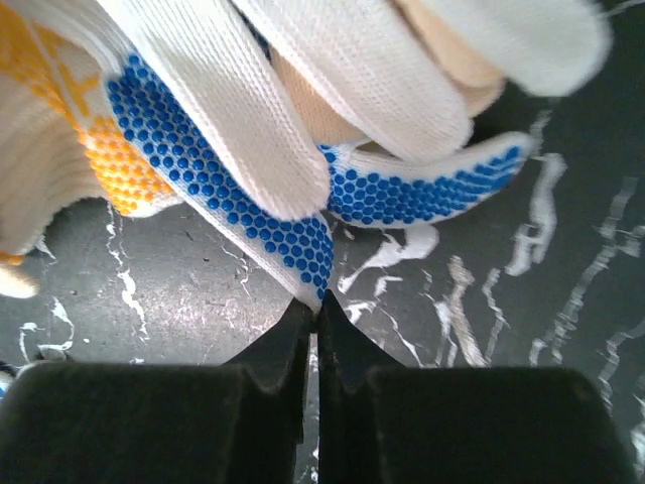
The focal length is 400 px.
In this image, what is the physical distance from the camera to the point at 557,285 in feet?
0.562

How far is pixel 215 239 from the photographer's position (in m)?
0.172

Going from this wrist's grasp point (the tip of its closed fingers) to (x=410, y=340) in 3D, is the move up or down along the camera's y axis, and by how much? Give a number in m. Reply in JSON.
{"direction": "down", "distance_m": 0.025}

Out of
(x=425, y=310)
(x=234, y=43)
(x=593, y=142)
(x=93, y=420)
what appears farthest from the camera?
(x=425, y=310)

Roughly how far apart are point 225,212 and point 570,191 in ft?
0.439

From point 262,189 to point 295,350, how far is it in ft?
0.144

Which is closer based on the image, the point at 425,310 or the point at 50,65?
the point at 50,65

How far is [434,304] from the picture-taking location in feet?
0.583

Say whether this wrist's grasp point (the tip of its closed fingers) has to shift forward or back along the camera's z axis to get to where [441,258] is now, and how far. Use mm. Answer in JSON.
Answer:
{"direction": "forward", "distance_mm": 20}

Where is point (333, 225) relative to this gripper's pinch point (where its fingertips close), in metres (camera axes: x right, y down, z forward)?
(0.007, -0.028, 0.017)

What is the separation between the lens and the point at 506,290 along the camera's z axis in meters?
0.173

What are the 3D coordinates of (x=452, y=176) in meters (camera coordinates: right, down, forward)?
(0.043, -0.023, 0.131)

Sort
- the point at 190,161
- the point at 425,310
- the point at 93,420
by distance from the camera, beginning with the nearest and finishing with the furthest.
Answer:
the point at 93,420 < the point at 190,161 < the point at 425,310

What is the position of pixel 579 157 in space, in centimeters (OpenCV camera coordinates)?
(9.9, -3.4, 15.1)

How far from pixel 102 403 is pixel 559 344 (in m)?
0.200

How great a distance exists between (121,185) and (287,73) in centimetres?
6.6

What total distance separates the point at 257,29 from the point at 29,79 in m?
0.086

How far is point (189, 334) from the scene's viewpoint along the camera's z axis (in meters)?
0.191

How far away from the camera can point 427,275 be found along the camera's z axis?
0.567ft

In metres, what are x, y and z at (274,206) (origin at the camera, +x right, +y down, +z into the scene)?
(-0.013, -0.011, 0.108)

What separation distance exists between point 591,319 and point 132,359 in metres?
0.220

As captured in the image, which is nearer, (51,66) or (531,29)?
(531,29)

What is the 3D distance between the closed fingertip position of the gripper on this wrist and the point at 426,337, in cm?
6.6

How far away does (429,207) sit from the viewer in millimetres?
134

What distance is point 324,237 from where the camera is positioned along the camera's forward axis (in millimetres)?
138

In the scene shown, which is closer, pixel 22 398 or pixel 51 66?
pixel 22 398

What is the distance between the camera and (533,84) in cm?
11.2
